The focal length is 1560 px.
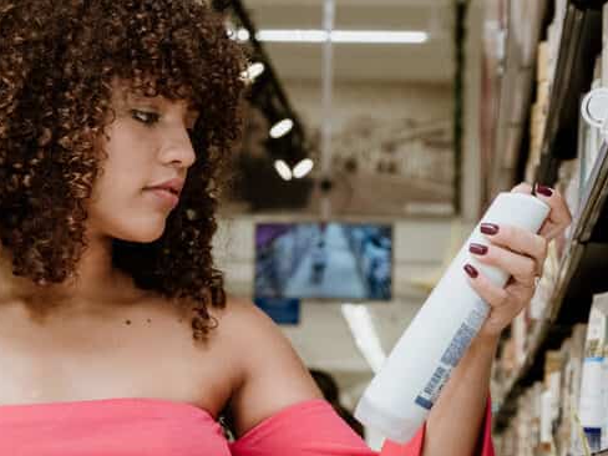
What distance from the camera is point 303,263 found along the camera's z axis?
11.3 metres

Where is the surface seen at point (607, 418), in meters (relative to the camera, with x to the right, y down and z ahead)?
(0.44, 0.28, 2.29)

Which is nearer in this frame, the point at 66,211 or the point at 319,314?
the point at 66,211

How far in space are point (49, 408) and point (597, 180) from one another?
753 mm

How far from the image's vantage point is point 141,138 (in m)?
1.93

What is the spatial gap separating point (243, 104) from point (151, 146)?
323 mm

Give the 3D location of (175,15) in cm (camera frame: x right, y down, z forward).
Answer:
(-17, -27, 201)

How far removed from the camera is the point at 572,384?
9.74 feet

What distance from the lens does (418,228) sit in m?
14.2

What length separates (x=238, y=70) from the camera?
2123mm

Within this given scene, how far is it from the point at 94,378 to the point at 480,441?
483 millimetres

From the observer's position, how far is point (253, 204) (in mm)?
14155

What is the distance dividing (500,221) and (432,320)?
126 millimetres

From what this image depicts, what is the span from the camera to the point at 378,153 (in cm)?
1454

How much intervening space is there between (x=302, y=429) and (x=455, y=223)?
12091mm

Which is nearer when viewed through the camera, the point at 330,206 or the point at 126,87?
the point at 126,87

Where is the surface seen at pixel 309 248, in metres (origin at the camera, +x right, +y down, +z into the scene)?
(0.04, 0.15, 11.31)

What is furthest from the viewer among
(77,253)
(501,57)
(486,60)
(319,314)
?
(319,314)

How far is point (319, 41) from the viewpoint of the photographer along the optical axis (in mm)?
14622

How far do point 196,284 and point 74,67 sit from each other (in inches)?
13.1

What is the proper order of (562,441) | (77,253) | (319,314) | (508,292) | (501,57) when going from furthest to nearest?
(319,314) → (501,57) → (562,441) → (77,253) → (508,292)

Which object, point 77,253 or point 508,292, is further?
point 77,253

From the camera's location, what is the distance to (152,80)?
1.94 metres
